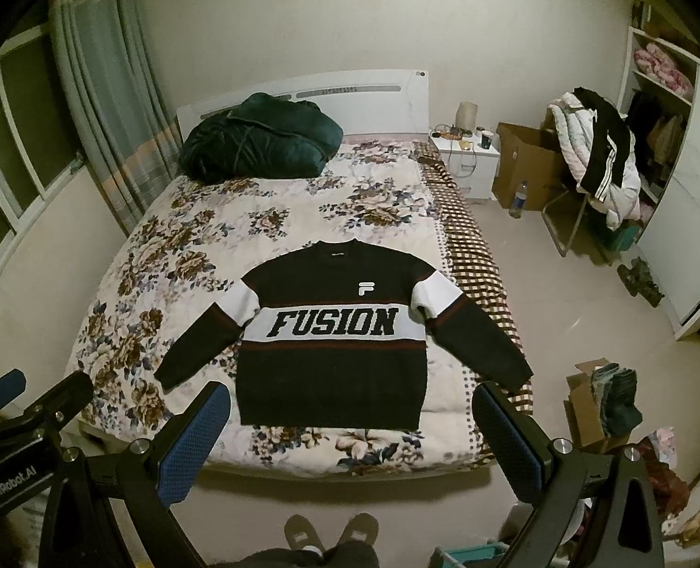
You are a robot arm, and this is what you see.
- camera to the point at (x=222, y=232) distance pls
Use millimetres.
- About 1167 mm
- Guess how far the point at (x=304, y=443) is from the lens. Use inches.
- About 25.5 in
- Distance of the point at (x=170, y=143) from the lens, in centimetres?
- About 174.0 cm
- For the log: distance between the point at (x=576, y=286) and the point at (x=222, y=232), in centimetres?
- About 200.3 cm
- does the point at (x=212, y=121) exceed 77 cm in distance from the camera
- Yes
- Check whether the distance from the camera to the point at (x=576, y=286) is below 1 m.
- No
